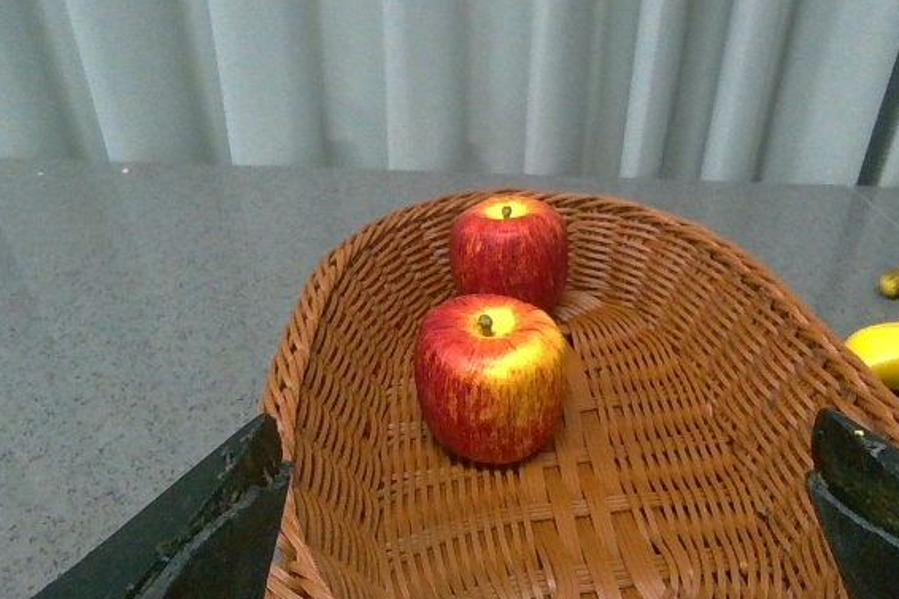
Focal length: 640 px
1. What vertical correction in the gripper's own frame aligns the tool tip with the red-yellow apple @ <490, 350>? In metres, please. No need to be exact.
In the gripper frame, the vertical correction needed to align with the red-yellow apple @ <490, 350> is 0.08 metres down.
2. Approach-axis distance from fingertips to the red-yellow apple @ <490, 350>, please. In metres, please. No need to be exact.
The remaining forward travel before the fingers are even with the red-yellow apple @ <490, 350> is 0.13 metres.
